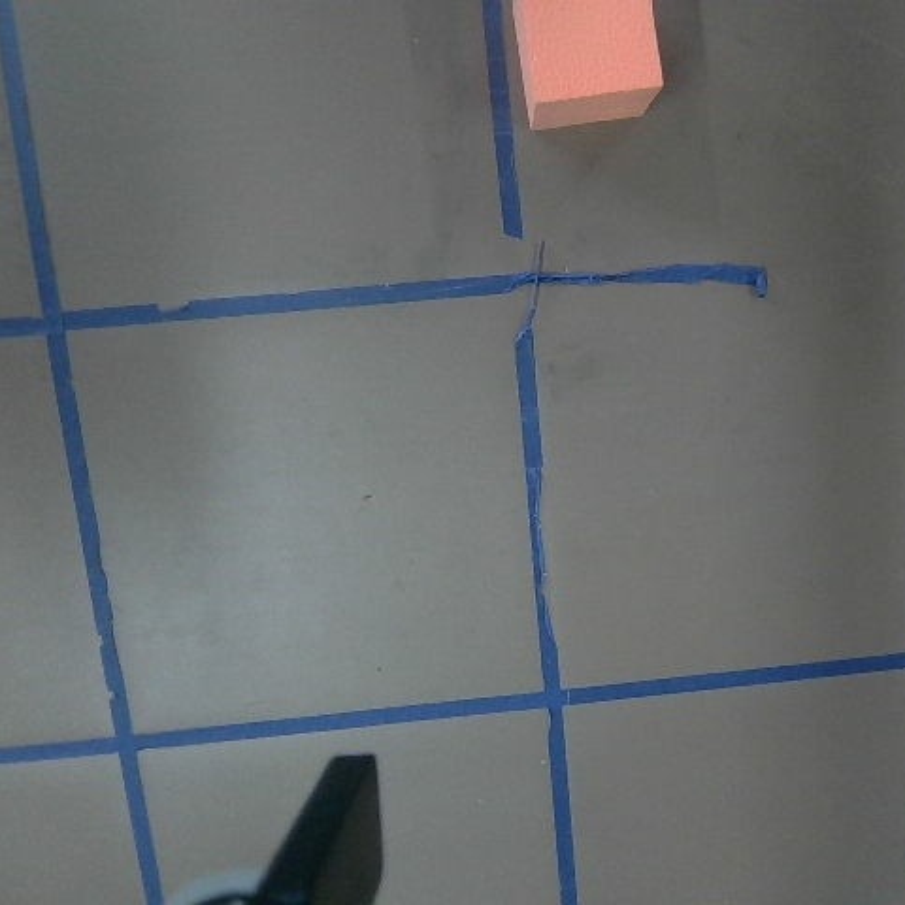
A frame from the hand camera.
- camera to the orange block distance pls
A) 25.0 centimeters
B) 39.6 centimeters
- B
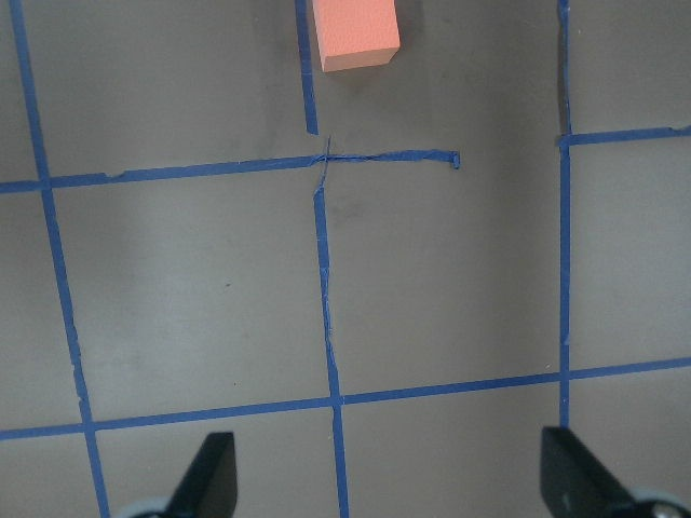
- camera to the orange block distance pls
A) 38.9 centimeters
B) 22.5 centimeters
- A
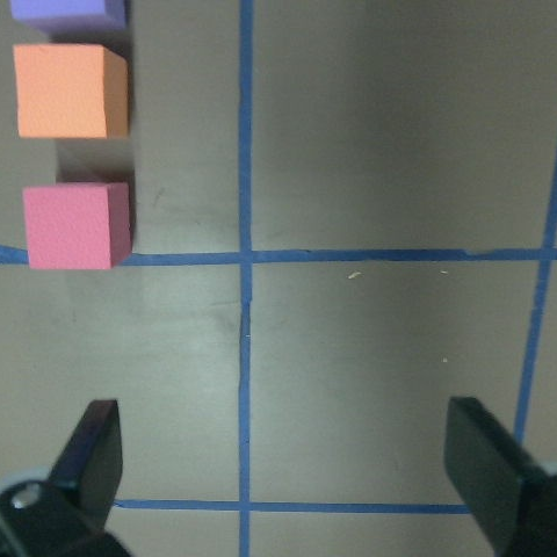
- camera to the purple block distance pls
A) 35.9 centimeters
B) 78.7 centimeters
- A
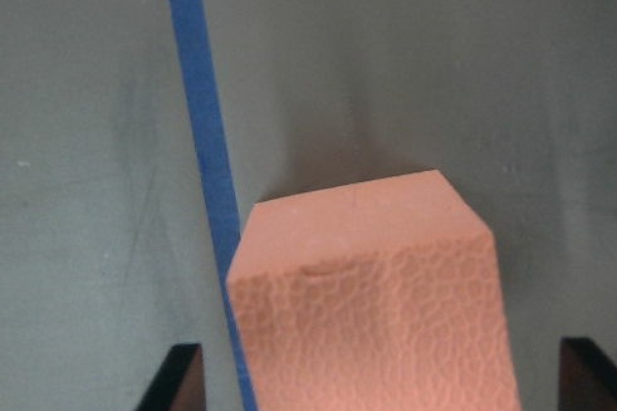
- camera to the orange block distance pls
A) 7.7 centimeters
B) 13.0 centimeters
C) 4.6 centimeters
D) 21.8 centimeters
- B
